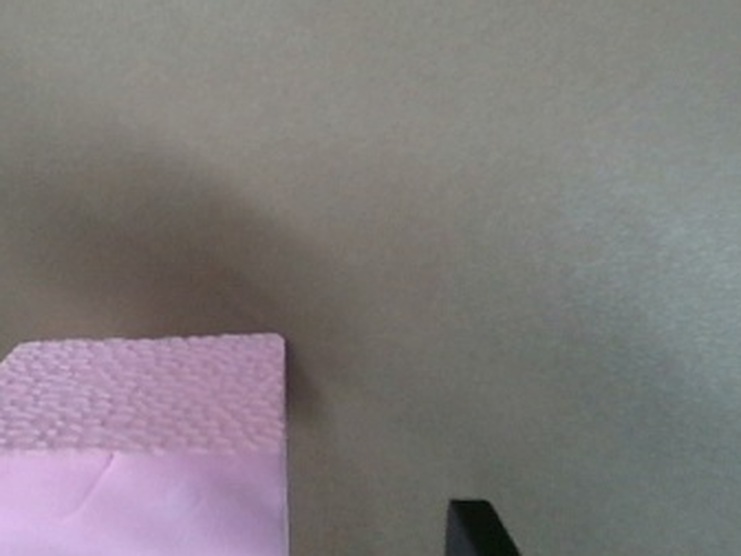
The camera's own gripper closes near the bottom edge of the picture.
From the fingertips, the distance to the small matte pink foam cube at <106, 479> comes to 0.039 metres.
